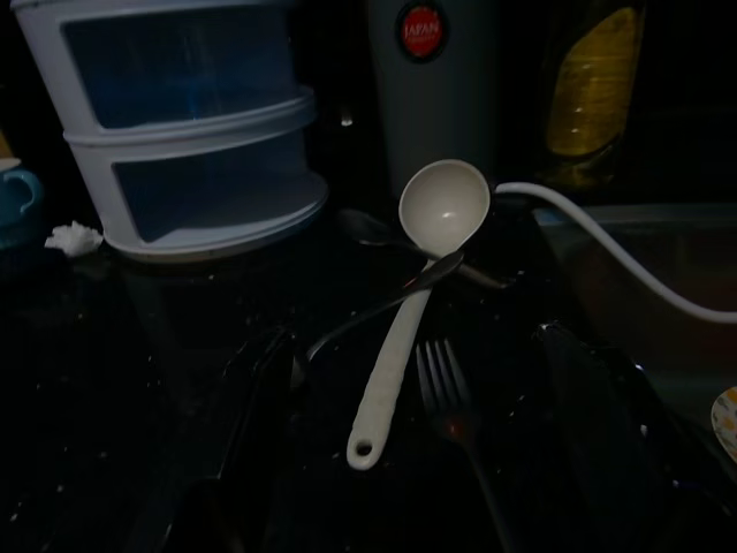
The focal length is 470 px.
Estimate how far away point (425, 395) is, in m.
0.24
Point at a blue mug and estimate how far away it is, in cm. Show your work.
Location: (21, 190)
Edge pixels: (21, 169), (21, 243)
Size in pixels = 243 − 169 = 74 px
Physical size ≈ 7.7 cm
Depth = focal length × physical size / size in pixels = 470 × 7.7 / 74 = 48.9 cm
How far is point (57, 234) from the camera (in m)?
0.47
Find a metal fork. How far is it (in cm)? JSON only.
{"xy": [446, 396], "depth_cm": 24.3}
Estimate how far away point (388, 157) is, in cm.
46.8
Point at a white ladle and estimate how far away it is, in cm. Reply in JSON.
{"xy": [446, 198], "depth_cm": 37.4}
